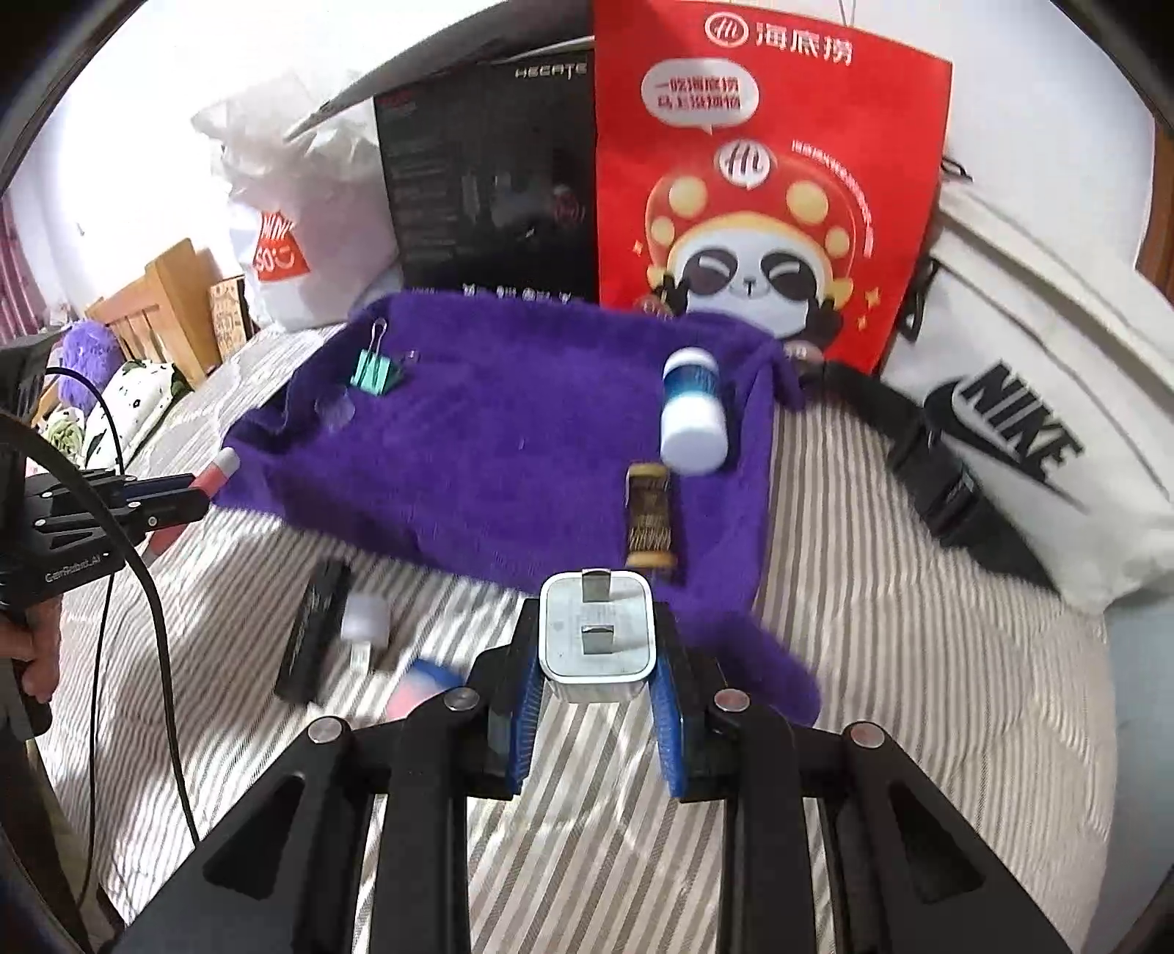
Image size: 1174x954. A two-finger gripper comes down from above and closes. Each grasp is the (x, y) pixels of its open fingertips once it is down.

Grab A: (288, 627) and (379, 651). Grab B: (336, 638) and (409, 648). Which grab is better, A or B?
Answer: B

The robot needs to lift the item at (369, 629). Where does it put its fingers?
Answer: [[336, 632], [412, 643]]

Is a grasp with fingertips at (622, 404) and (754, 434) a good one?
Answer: No

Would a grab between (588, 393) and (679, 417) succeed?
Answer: No

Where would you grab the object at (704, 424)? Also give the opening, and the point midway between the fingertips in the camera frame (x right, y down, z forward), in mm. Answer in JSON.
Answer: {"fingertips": [[643, 415], [732, 423]], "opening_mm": 55, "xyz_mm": [55, -48, 263]}

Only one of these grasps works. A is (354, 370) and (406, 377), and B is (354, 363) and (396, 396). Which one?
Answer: A

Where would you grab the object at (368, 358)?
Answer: [[348, 398], [398, 359]]

